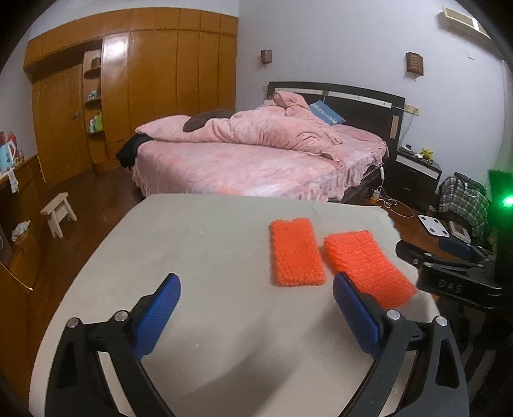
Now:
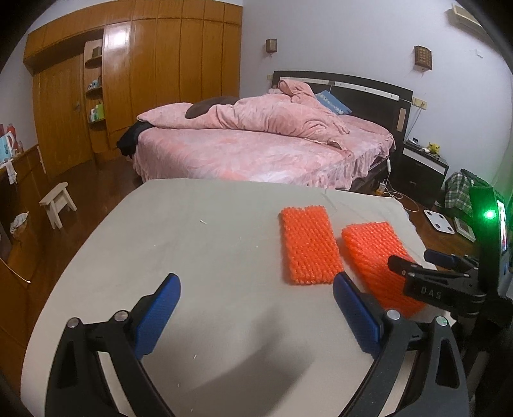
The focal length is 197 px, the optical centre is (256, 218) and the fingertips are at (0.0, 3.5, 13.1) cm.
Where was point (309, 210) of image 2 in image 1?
[295, 222]
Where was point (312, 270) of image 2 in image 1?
[295, 274]
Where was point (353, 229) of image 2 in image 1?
[333, 238]
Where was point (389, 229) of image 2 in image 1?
[369, 237]
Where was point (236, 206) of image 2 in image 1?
[230, 219]
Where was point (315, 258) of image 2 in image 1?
[299, 263]
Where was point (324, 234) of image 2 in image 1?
[308, 243]
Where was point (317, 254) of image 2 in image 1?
[300, 260]
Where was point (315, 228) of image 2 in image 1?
[300, 238]
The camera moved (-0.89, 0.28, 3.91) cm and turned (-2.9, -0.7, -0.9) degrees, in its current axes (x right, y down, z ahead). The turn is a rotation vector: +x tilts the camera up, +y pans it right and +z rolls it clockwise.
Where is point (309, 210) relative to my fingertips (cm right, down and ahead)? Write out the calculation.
Match in image 1: (295, 222)
Lens distortion: too large to triangulate
Depth by eye ≈ 28.3 cm
Right of the camera ≈ 7.8 cm
Down from the camera ≈ -1.2 cm
Offset = (right, down, depth) - fingertips = (7.8, -1.2, 28.3) - (0.0, 3.5, 13.1) = (7.8, -4.7, 15.2) cm
Is that point where the fingertips would close? no
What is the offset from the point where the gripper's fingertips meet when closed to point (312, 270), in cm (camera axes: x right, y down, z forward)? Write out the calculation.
Match in image 1: (295, 274)
Lens distortion: small
Without the rotation = (295, 274) rotated by (2.9, 0.7, 0.9) degrees = (296, 264)
Disparity in x = 296 - 312 = -16 px
Pixels from centre = 296 - 256 = 40 px
Depth = (focal length * move right - pixels from centre * move ahead) / disparity = (197 * (-0.89) - 40 * 3.91) / (-16) = (-175.33 - 156.4) / (-16) = -331.73 / (-16) = 20.7 cm
Right of the camera ≈ 6.2 cm
Down from the camera ≈ 5.8 cm
Offset = (right, down, depth) - fingertips = (6.2, 5.8, 20.7) - (0.0, 3.5, 13.1) = (6.2, 2.3, 7.6) cm
Is that point where the fingertips would close? no
